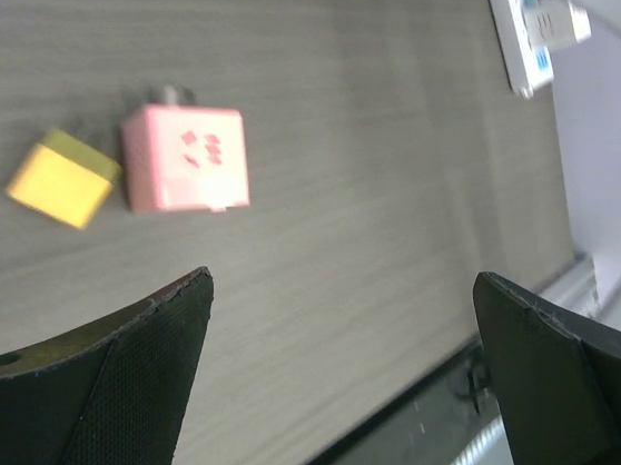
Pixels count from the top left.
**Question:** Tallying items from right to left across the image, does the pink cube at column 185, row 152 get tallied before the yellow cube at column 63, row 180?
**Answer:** yes

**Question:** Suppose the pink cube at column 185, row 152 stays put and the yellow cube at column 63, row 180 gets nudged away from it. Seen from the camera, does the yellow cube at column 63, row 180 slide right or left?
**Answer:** left

